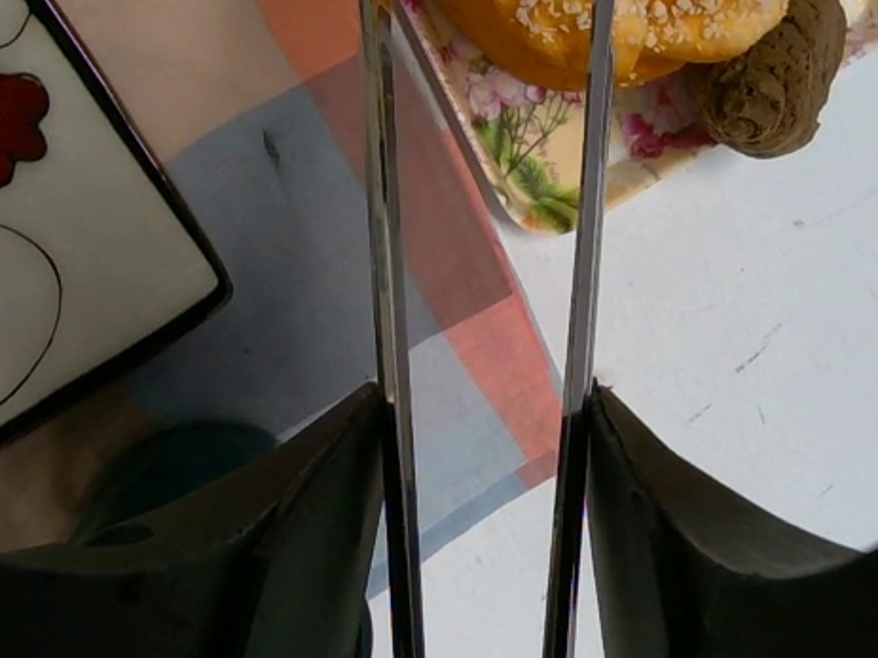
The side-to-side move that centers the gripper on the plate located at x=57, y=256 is 13 cm to the left.
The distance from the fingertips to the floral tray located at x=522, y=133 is 16 cm.
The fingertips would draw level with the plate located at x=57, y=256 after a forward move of 7 cm.
